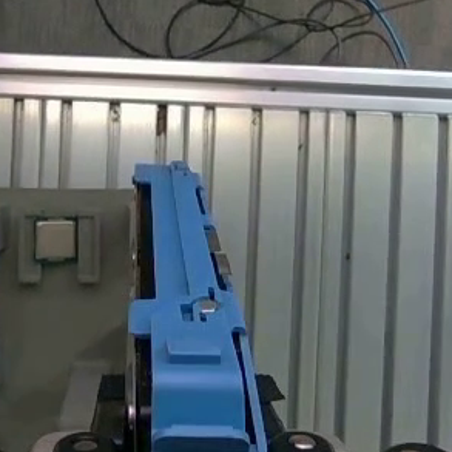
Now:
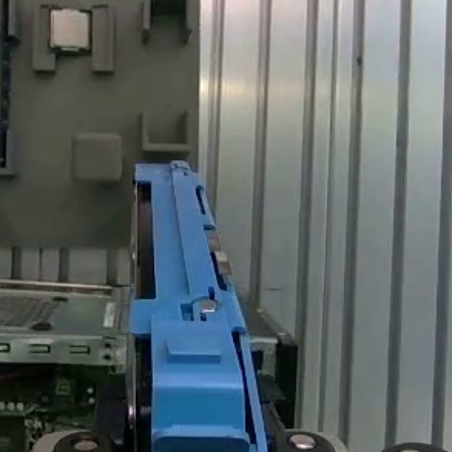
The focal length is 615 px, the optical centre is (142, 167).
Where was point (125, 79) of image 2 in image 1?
[111, 289]
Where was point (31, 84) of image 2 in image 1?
[17, 296]
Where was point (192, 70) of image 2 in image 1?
hidden
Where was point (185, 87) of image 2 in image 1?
hidden
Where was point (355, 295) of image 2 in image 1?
out of view
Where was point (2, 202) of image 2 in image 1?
out of view
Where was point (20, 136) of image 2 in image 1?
[6, 345]
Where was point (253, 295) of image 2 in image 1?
out of view
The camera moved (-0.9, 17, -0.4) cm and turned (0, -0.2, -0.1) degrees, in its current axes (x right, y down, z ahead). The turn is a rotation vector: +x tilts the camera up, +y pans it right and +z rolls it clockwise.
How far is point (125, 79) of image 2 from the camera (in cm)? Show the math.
Match in image 1: (111, 289)
Lens distortion: small
Without the rotation = (111, 289) rotated by (0, 0.2, 0.1) degrees = (113, 289)
Disparity in y = 289 - 79 = 210 px
Pixels from centre = 289 - 167 = 122 px
Depth = (focal length * move down - pixels from centre * move ahead) / disparity = (615 * 17 - 122 * (-0.4)) / 210 = (10455 - (-48.8)) / 210 = 10503.8 / 210 = 50.0 cm
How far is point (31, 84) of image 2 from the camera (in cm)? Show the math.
Match in image 1: (17, 296)
Lens distortion: small
Without the rotation = (17, 296) rotated by (0, 0.2, 0.1) degrees = (19, 296)
Disparity in y = 296 - 84 = 212 px
Pixels from centre = 296 - 167 = 129 px
Depth = (focal length * move down - pixels from centre * move ahead) / disparity = (615 * 17 - 129 * (-0.4)) / 212 = (10455 - (-51.6)) / 212 = 10506.6 / 212 = 49.6 cm
